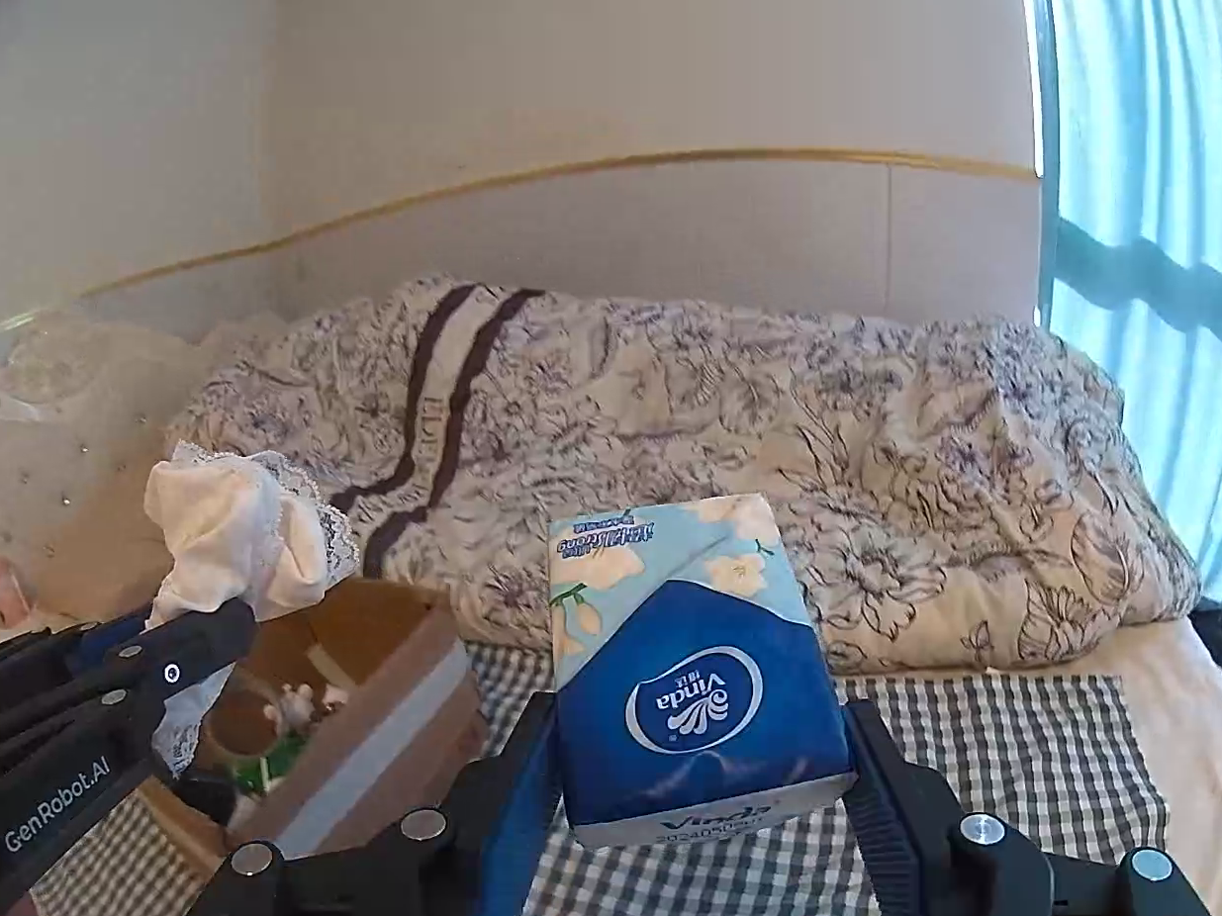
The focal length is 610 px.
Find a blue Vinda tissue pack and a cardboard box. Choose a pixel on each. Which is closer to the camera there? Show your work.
Blue Vinda tissue pack: pixel (695, 696), depth ~ 10.6 cm
Cardboard box: pixel (387, 754), depth ~ 37.1 cm
Comparison: 10.6 < 37.1
Closer to the camera: blue Vinda tissue pack
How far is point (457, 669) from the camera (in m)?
0.47
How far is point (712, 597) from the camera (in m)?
0.12
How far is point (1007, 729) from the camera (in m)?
0.47
